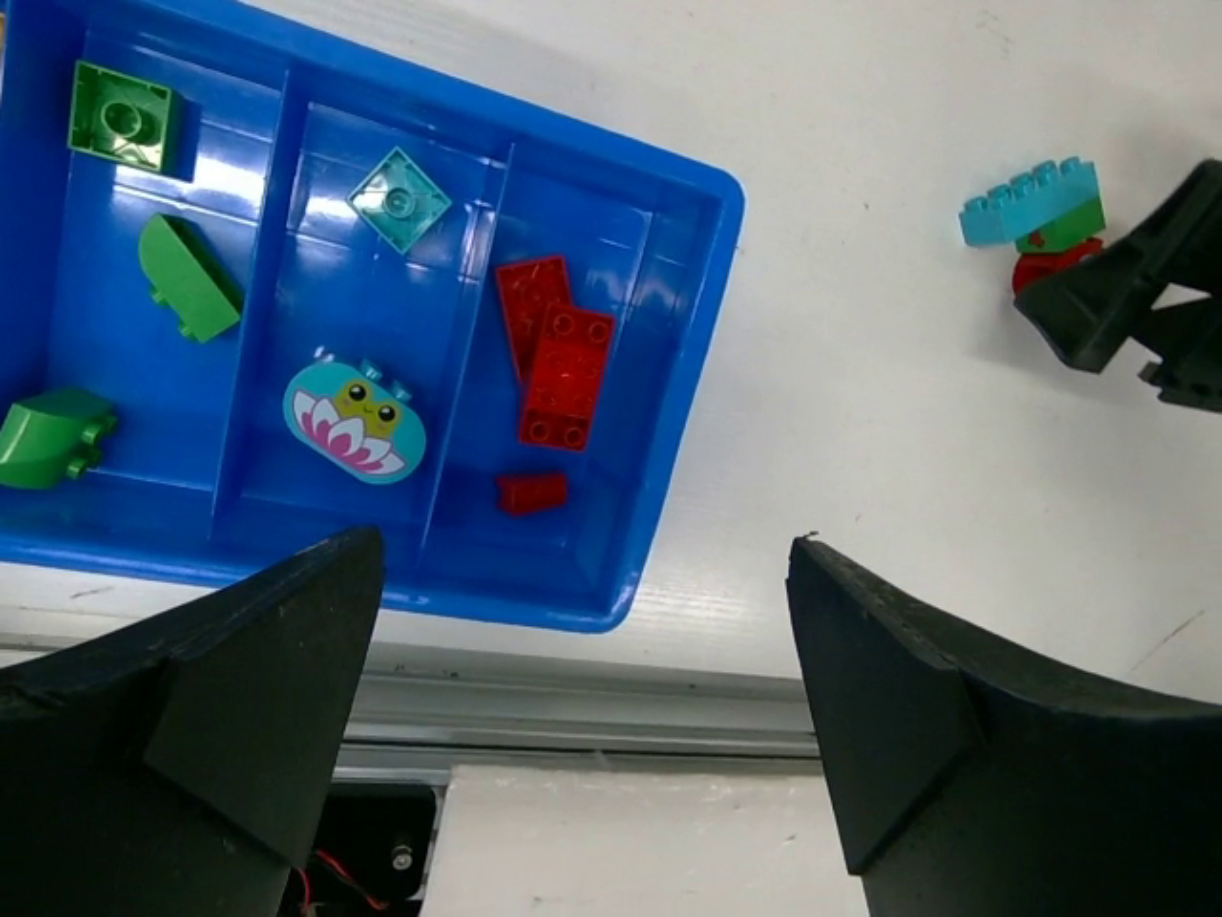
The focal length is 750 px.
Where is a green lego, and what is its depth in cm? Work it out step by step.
Pixel: (52, 430)
Edges: (58, 390), (58, 482)
Size in pixels = 482 − 390 = 92 px
Actual size ≈ 3.7 cm
Distance = focal length × actual size / size in pixels = 750 × 3.7 / 92 = 30.2 cm
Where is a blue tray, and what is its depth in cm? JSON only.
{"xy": [319, 119], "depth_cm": 31.3}
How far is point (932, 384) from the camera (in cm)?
44.2
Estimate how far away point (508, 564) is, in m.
0.355
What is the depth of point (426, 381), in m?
0.355
